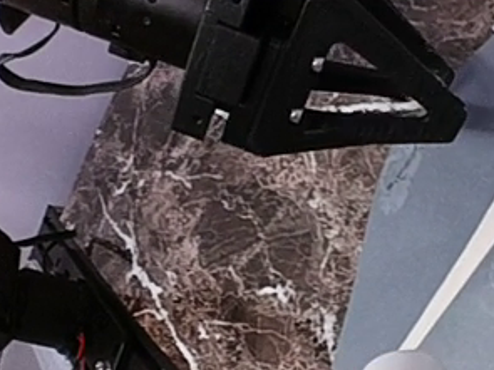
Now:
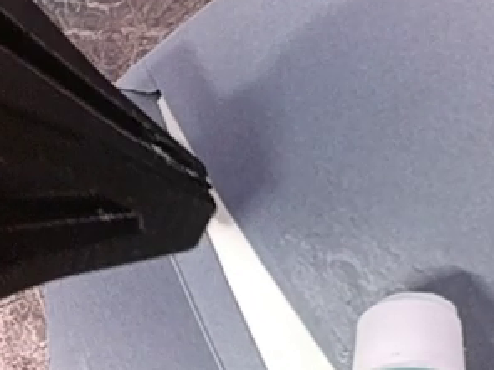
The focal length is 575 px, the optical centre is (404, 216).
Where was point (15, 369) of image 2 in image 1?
[341, 208]
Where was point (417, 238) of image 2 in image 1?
out of view
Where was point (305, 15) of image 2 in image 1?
out of view
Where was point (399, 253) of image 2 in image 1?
out of view
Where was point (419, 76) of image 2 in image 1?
out of view
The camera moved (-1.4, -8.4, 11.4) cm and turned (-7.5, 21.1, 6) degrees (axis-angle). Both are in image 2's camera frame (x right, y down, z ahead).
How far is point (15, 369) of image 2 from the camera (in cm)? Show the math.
In image 1: (341, 208)
Lens distortion: too large to triangulate
Depth ≈ 15.6 cm
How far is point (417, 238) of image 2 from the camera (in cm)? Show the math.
In image 1: out of view, so can't triangulate
Depth ≈ 12.6 cm
